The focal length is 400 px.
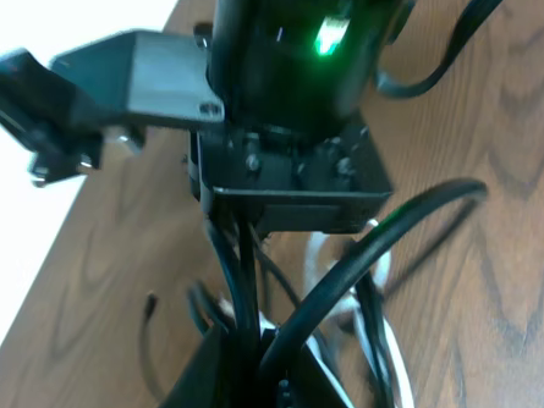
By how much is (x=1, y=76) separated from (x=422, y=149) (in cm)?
39.8

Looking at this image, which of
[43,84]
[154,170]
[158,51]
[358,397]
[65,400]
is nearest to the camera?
[43,84]

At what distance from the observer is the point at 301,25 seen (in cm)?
10.4

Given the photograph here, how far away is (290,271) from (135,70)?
0.31 metres

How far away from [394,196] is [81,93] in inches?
13.65

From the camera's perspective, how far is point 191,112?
0.14 metres

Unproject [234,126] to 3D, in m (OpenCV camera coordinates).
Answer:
(-0.013, -0.026, 0.135)

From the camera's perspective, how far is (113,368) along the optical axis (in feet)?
1.46

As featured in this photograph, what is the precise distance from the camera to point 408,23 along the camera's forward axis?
51.0 cm

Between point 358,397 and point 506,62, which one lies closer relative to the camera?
point 358,397

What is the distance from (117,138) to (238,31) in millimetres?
65

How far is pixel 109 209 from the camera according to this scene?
549 mm

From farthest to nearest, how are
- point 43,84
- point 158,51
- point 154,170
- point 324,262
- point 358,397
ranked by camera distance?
point 154,170
point 324,262
point 358,397
point 158,51
point 43,84

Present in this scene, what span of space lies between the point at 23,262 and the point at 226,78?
21.22 inches

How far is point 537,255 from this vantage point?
0.36 m

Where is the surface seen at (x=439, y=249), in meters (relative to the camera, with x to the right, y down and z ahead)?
(0.159, 0.044, 0.385)

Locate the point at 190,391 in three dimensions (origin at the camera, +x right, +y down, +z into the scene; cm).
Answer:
(-1.3, 3.0, 6.3)

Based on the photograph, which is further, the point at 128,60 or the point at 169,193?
the point at 169,193

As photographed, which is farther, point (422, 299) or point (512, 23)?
point (512, 23)

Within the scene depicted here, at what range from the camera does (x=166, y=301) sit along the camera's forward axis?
1.505ft

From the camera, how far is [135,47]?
148 millimetres

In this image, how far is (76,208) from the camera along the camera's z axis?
573mm

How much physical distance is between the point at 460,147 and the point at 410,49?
150 mm
